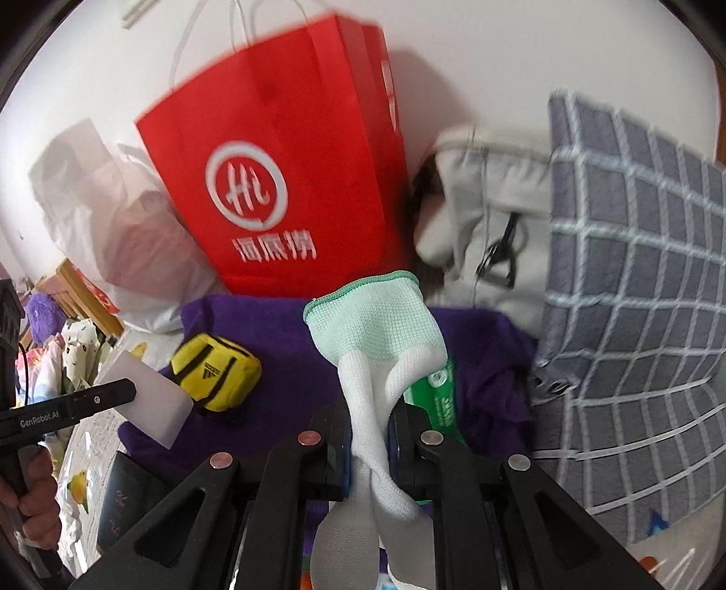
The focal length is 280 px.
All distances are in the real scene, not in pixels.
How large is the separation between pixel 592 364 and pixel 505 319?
0.084 metres

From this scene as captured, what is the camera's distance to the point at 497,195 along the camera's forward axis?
185mm

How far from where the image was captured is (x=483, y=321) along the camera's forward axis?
0.222 meters

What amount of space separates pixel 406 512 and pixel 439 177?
0.749ft

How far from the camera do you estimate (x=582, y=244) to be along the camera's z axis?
0.399 feet

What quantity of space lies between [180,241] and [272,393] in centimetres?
23.3

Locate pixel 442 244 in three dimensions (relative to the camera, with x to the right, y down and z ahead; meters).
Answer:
(0.069, -0.045, 0.240)

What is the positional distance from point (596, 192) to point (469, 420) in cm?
17.7

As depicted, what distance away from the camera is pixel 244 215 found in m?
0.239

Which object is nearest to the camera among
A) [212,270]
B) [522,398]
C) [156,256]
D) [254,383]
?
[522,398]

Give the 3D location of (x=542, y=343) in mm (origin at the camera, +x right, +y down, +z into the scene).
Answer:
(115, 30, 155)

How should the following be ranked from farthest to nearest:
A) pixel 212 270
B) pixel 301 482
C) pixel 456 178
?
pixel 212 270, pixel 456 178, pixel 301 482

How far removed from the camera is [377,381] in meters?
0.103

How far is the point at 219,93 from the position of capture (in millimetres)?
157

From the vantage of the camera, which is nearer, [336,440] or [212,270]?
[336,440]

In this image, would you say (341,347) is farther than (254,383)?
No

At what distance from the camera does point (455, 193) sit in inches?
7.98

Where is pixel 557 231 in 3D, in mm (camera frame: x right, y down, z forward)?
(112, -39, 134)

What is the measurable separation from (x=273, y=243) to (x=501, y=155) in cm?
20.9

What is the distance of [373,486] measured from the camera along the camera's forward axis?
0.072 meters

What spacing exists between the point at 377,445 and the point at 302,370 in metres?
0.191

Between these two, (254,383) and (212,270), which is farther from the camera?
(212,270)

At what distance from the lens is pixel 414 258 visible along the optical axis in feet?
0.953
